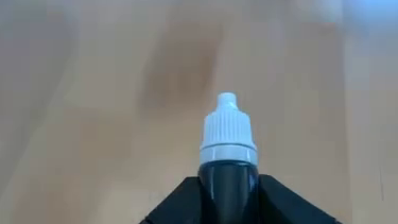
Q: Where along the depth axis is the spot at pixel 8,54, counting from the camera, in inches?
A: 9.9in
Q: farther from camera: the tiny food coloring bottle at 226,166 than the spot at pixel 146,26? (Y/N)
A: N
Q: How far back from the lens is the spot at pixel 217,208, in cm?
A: 8.8cm
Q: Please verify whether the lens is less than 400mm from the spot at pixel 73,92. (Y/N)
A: Y
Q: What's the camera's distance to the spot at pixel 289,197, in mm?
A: 88mm
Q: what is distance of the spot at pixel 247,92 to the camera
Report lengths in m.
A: 0.238m
